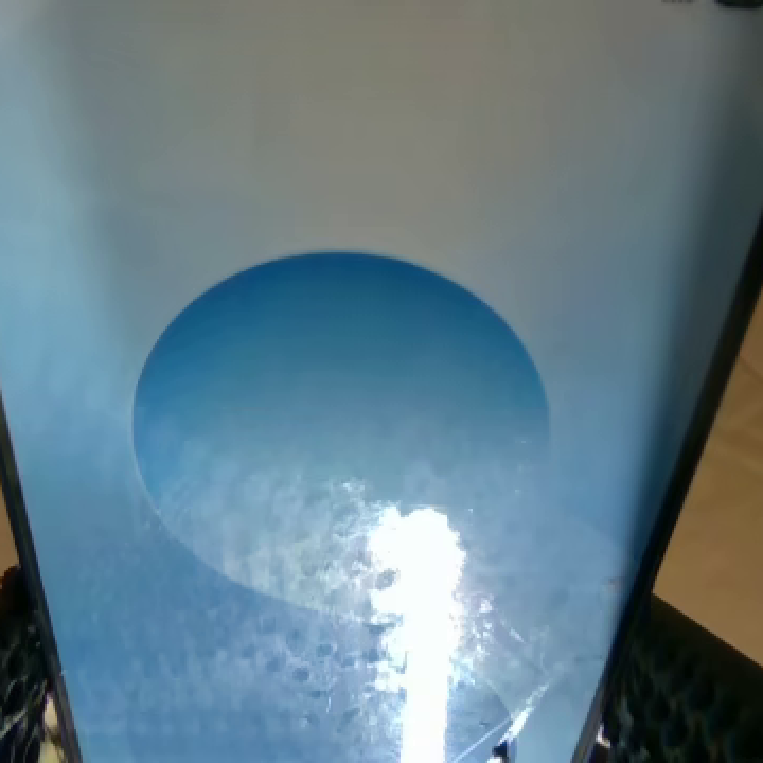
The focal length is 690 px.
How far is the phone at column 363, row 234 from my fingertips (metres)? 0.056 metres
